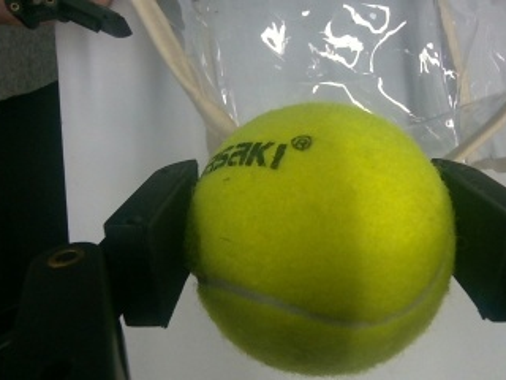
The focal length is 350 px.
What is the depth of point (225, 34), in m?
0.348
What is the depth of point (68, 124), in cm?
33.7
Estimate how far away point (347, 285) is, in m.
0.066
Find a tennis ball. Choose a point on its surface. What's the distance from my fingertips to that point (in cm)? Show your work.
Where the fingertips would meet: at (316, 209), depth ≈ 11.2 cm
Tennis ball: at (320, 241), depth ≈ 6.7 cm
Ahead = object depth - fingertip depth = 6.7 - 11.2 = -4.5 cm
Right of the fingertips ≈ -0.3 cm
Down from the fingertips ≈ 0.4 cm
Distance = √(ahead² + right² + down²) = √((-4.5)² + (-0.3)² + 0.4²) = 4.5 cm
